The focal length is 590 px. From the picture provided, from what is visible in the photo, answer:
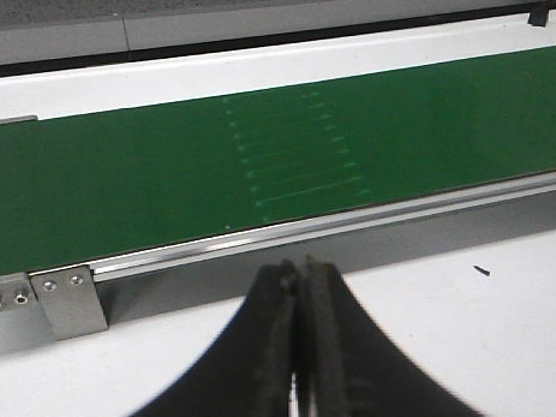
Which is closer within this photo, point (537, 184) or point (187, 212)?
point (187, 212)

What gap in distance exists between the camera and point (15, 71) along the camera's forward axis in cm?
61.8

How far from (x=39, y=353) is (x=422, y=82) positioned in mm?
356

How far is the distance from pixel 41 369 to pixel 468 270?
305 mm

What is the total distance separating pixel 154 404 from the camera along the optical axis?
0.239ft

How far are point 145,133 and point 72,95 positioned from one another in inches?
7.34

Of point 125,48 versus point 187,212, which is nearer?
point 187,212

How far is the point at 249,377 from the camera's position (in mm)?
79

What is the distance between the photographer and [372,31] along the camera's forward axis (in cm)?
68.5

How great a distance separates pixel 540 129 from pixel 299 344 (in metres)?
0.402

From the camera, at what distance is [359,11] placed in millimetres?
665

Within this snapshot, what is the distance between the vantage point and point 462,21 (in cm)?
70.4

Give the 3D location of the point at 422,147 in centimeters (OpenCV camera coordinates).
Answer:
(10.8, -4.6, 43.6)

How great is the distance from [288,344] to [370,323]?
0.013 metres

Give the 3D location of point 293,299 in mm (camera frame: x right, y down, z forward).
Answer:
(3, 17, 111)

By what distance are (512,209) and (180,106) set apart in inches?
11.27

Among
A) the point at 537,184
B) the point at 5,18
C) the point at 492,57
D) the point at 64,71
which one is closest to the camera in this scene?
the point at 537,184

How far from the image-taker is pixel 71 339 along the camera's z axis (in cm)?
40.8

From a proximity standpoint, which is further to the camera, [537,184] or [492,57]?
[492,57]

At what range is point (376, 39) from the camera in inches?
26.49

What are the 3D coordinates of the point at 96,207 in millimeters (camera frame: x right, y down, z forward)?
(-120, -1, 396)

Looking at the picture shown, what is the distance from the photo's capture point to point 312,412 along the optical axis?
0.099 m

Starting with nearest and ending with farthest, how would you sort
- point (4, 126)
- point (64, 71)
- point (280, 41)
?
point (4, 126), point (64, 71), point (280, 41)
